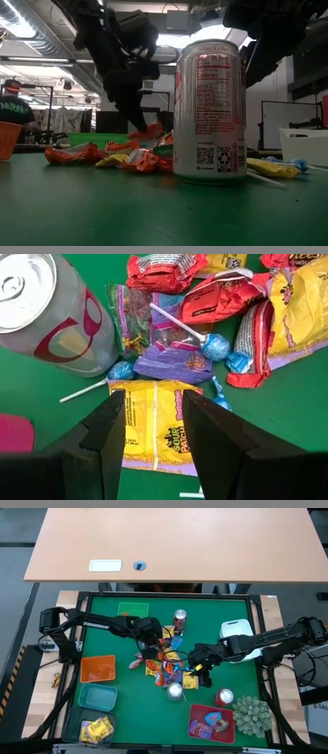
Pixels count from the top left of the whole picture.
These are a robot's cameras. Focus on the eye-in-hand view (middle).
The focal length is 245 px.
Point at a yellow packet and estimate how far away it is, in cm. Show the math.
Location: (154, 426)
Opposite edges: (149, 469), (156, 381)
Apparent size = √((156 − 149)² + (469 − 381)²) = 88 px
Real size ≈ 7.5 cm
Depth = focal length × real size ÷ apparent size = 245 × 7.5 ÷ 88 = 20.9 cm
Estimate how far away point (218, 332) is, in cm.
22.0
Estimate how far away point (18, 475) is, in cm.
3.5
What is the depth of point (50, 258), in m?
0.128
